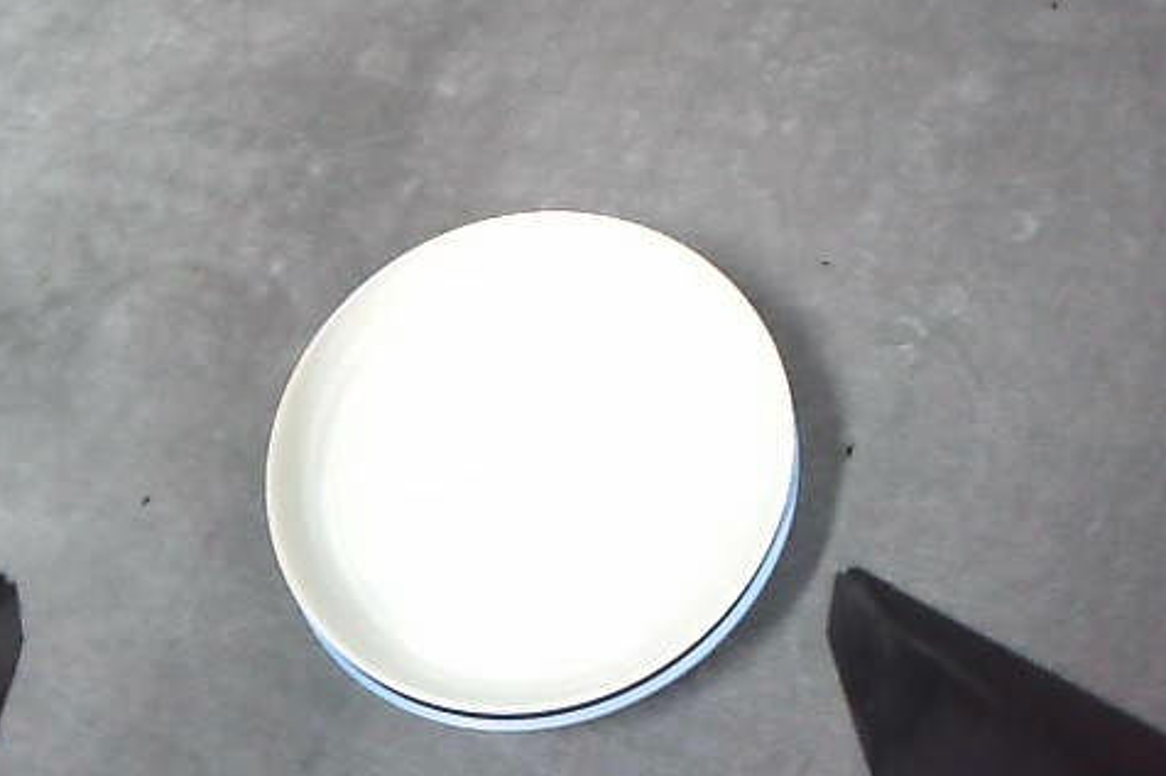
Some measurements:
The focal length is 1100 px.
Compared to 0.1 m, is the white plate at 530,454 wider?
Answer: yes
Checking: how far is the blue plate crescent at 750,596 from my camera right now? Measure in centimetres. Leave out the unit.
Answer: 36.5
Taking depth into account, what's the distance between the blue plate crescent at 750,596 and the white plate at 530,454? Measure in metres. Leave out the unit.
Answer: 0.106
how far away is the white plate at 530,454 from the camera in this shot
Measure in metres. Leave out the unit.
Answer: 0.438
